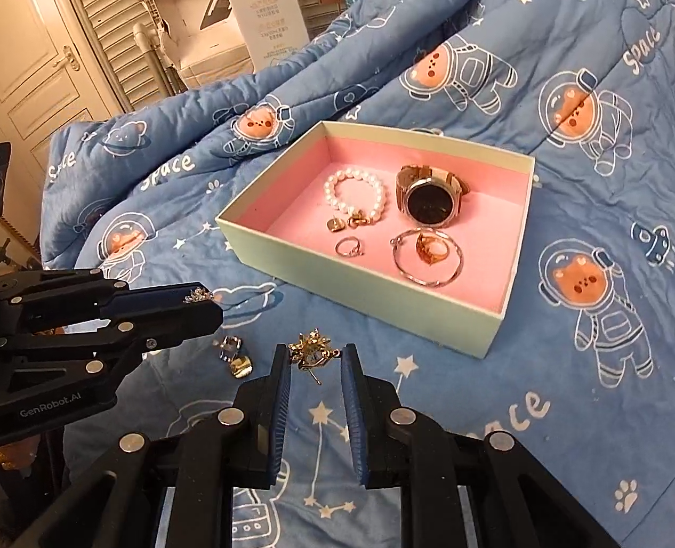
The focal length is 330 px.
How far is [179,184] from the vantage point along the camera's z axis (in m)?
0.316

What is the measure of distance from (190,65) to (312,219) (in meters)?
1.059

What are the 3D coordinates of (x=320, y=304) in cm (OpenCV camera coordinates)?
(-1.1, 2.0, 22.1)

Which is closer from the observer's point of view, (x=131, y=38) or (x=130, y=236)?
(x=130, y=236)

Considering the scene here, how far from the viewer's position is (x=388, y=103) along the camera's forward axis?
0.985 ft

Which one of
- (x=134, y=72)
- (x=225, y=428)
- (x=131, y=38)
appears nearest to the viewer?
(x=225, y=428)

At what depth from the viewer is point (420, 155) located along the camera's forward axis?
26.5cm

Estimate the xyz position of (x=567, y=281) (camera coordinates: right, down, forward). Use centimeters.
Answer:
(16.2, 0.6, 19.0)

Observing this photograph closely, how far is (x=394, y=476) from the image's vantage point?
0.068m

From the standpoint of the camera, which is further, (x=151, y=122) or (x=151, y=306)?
(x=151, y=122)

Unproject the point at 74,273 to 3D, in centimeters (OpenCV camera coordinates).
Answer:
(-15.0, 0.1, 14.4)

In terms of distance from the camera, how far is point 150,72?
3.077 ft

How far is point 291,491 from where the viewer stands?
145 mm

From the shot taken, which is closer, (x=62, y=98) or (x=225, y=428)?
(x=225, y=428)

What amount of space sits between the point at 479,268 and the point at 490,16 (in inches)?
9.17

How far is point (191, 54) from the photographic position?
3.042ft

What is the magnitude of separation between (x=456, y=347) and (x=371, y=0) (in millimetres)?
431

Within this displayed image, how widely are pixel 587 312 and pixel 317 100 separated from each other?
0.314 m

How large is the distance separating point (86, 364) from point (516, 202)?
0.301 metres

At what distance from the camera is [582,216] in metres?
0.221

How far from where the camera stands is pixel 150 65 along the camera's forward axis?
35.96 inches

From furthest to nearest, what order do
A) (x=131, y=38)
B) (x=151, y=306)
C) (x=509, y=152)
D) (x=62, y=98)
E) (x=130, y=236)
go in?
(x=62, y=98) > (x=131, y=38) > (x=130, y=236) > (x=509, y=152) > (x=151, y=306)

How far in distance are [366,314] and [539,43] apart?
28.1 centimetres
